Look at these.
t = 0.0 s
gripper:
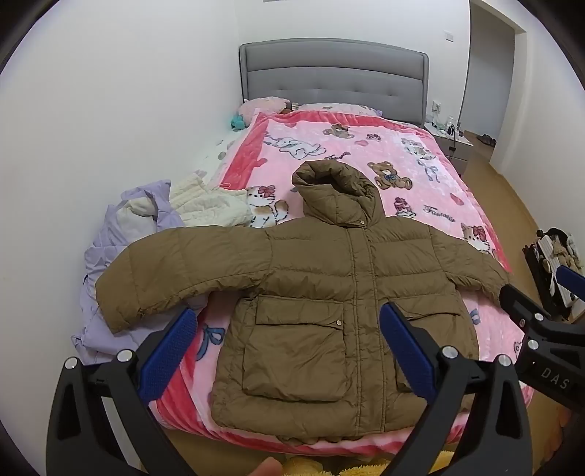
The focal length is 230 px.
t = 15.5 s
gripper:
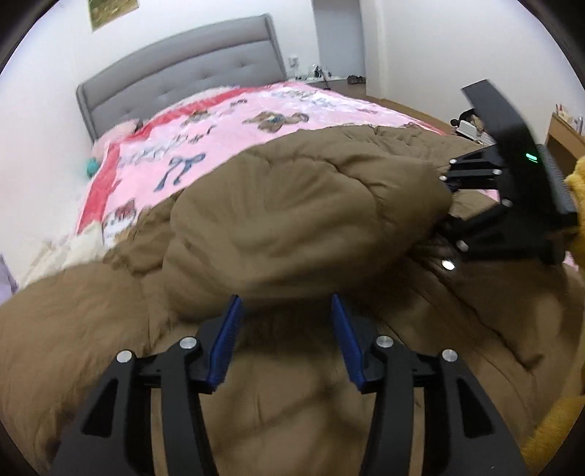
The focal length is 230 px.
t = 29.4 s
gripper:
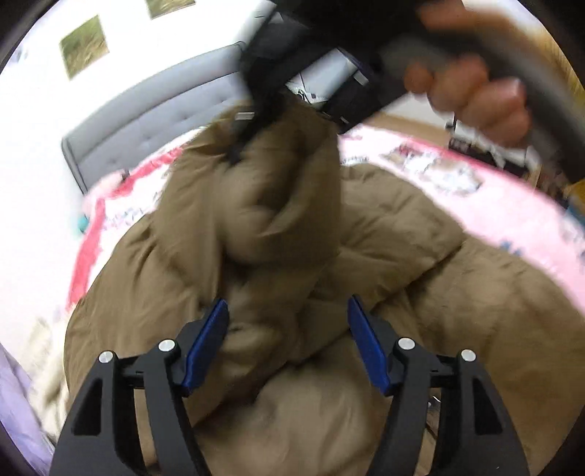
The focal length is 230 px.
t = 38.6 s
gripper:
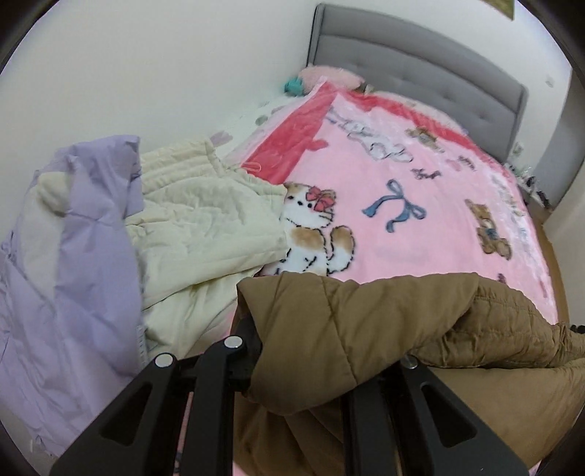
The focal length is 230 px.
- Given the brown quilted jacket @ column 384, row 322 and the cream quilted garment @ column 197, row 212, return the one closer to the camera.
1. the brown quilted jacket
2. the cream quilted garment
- 1
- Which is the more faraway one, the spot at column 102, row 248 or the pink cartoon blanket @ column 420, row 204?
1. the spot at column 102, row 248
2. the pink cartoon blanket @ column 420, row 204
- 2
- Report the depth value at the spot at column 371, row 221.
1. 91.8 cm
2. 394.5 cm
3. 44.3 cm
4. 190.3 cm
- 3
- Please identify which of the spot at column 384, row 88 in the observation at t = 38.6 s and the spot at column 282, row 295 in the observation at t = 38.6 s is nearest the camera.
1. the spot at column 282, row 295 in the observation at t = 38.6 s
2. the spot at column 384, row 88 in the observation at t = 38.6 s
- 1
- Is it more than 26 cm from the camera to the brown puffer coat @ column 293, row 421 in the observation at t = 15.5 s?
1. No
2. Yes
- 1
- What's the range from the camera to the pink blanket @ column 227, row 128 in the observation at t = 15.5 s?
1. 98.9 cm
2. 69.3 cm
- 2
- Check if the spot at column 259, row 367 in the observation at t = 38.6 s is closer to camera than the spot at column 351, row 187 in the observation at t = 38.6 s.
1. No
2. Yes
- 2
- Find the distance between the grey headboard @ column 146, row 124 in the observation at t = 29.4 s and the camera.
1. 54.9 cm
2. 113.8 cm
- 2
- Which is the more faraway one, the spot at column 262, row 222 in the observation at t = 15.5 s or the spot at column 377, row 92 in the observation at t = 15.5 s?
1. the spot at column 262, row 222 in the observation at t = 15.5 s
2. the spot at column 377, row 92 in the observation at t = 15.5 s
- 2
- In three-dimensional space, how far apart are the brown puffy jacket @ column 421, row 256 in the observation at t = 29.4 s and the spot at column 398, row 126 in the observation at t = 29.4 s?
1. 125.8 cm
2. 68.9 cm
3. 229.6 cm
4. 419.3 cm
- 3
